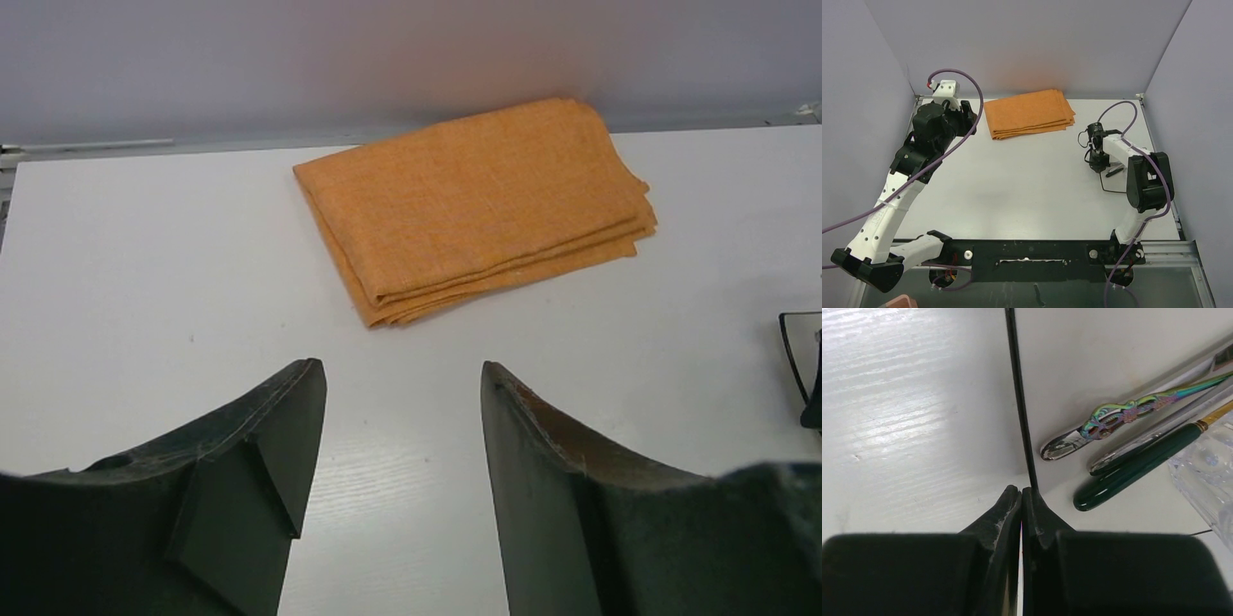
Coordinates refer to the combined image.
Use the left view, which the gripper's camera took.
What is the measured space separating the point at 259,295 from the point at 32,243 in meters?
0.251

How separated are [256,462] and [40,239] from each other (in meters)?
0.596

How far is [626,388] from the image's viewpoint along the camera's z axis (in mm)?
537

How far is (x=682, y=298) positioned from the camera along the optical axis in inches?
23.42

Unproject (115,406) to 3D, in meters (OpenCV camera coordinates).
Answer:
(-0.286, 0.089, 0.473)

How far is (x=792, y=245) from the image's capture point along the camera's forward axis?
64.8cm

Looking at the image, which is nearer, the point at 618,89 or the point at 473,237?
the point at 473,237

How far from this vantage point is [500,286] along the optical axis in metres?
0.555

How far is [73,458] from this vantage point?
0.450m

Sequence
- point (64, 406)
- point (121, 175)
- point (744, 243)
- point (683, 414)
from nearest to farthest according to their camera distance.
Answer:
point (64, 406) < point (683, 414) < point (121, 175) < point (744, 243)

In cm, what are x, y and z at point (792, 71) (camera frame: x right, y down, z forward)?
(53.6, -34.4, 70.7)

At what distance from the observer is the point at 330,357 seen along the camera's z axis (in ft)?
1.692

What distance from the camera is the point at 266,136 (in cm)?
63.4

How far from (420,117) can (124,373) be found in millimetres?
462

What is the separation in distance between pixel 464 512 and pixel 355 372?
6.75 inches

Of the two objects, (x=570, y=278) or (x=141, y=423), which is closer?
(x=141, y=423)

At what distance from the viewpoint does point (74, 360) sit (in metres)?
0.487
